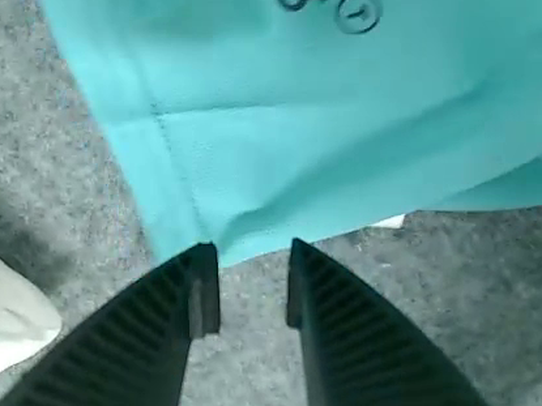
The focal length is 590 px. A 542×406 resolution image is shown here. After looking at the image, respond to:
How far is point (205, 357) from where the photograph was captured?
0.229 metres

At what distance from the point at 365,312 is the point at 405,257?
0.368 ft

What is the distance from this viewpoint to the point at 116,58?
17.2cm

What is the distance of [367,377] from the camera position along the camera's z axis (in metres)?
0.091

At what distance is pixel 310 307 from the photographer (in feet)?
0.360

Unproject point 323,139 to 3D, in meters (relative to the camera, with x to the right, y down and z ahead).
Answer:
(0.017, -0.021, 0.189)

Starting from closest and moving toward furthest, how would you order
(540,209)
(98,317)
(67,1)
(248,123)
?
(98,317)
(67,1)
(248,123)
(540,209)

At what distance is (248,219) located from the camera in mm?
201

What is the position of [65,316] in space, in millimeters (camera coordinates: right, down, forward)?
(-75, 41, 216)

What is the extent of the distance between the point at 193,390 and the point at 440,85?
149 mm

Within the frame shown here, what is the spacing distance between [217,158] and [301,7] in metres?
0.054

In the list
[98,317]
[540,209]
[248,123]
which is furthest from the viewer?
[540,209]

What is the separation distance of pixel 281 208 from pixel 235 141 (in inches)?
1.12

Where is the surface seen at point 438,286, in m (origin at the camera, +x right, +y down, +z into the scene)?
(0.061, 0.030, 0.220)

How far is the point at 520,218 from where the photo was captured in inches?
8.20

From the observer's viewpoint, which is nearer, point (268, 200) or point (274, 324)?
point (268, 200)

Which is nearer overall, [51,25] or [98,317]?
[98,317]

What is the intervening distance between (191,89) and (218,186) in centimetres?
3.5

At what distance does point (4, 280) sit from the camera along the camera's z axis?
7.97 inches

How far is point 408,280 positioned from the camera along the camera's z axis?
0.716 ft

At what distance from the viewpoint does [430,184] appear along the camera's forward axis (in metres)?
0.197
